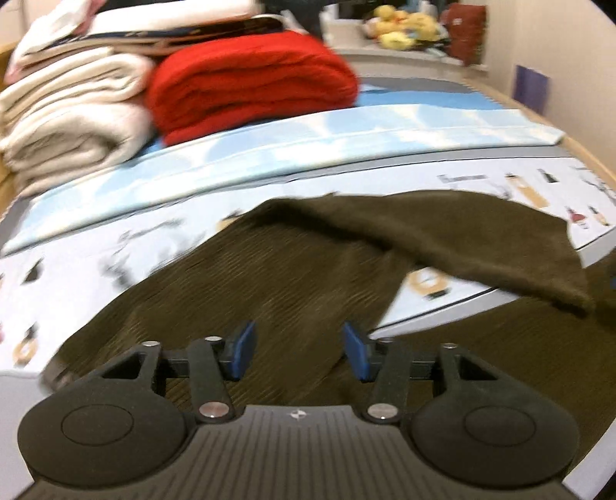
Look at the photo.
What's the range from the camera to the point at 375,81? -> Approximately 97.8cm.
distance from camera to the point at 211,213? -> Close to 46.4cm.
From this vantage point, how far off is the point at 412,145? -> Looks like 58.9cm.
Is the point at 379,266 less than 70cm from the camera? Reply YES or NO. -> YES.
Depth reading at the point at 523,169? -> Roughly 53.9cm from the viewpoint.
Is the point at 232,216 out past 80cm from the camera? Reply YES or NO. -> NO.
